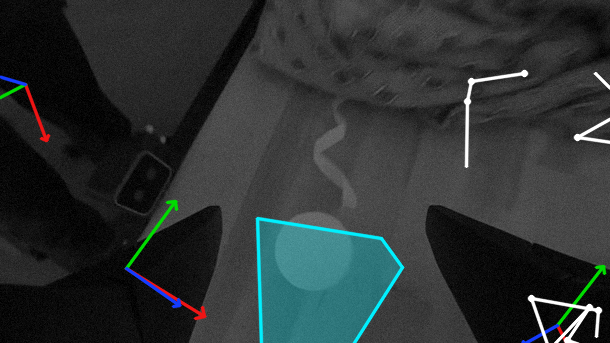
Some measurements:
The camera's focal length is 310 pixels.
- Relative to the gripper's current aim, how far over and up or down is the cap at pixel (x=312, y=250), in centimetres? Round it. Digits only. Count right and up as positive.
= [-1, -6]
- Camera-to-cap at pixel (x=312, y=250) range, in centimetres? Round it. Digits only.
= 20
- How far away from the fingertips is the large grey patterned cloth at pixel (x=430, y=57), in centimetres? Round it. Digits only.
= 18
